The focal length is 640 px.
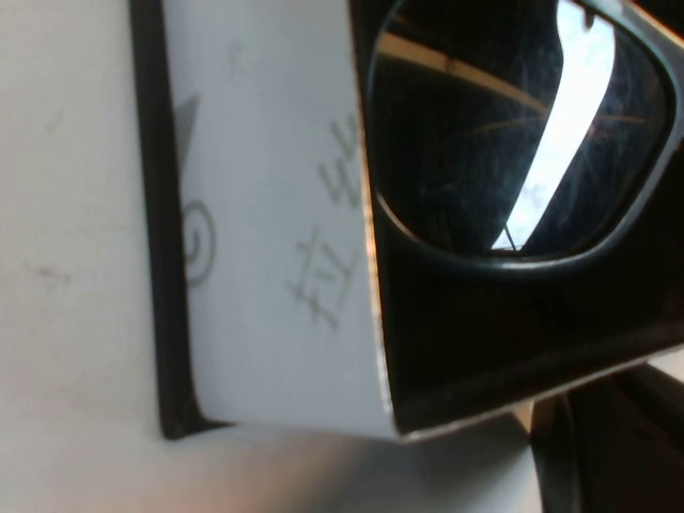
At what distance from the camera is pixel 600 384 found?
0.320ft

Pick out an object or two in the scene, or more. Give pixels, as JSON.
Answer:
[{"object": "glasses case", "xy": [278, 234]}]

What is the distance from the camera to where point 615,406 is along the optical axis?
0.301ft

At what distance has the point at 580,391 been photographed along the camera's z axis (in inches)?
3.76

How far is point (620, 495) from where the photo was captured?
0.227 ft

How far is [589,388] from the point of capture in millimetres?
96
